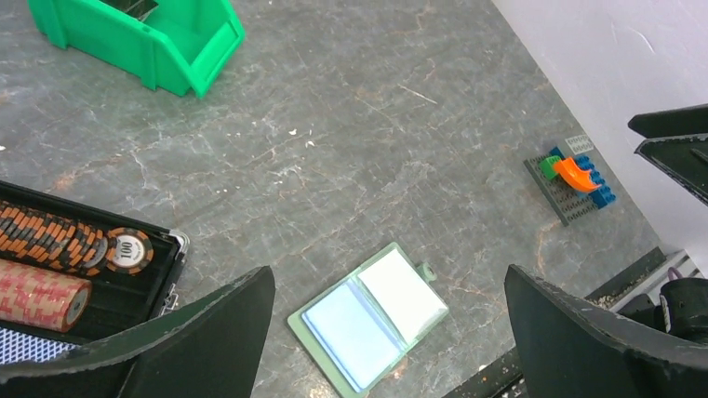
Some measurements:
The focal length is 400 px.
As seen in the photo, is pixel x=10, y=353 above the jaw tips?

No.

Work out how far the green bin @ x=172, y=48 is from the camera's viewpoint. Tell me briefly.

I'd estimate 38.5 cm.

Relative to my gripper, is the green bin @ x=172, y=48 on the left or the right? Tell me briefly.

That's left.

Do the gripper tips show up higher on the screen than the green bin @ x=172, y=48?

No.

